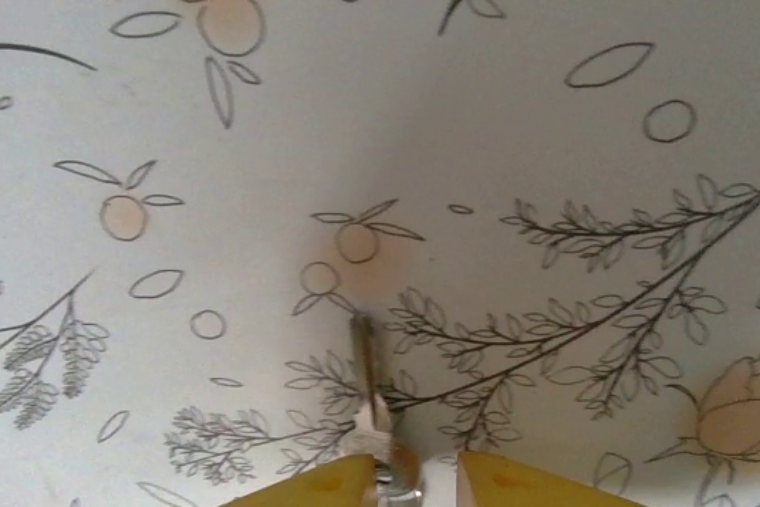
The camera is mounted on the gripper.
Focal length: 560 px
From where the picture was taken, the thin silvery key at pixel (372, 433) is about 4 inches away.
